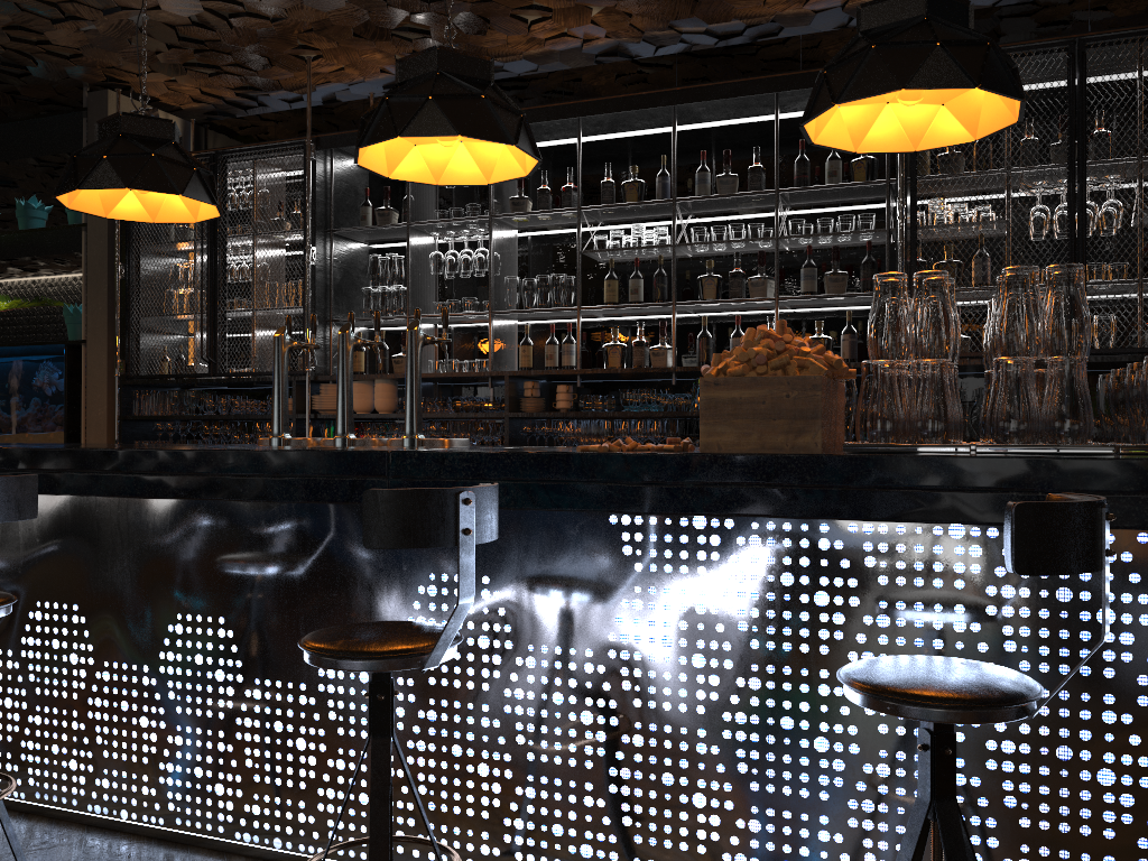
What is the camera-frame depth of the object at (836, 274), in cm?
529.7
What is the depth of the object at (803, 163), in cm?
538.3
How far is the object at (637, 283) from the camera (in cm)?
575.8
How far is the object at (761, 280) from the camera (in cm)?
544.4
